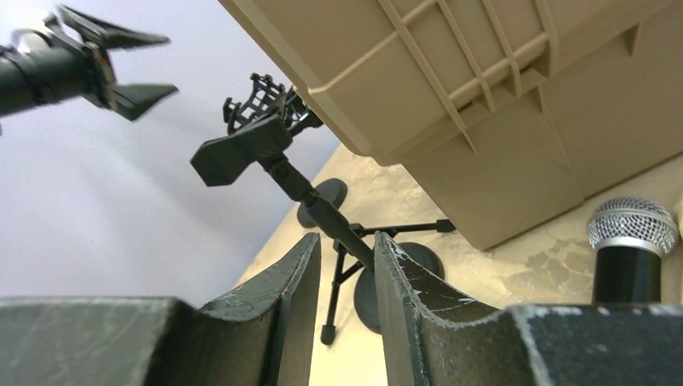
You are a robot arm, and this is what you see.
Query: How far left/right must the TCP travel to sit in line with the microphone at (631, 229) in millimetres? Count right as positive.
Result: 194
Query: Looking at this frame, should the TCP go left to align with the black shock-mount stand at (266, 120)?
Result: Yes
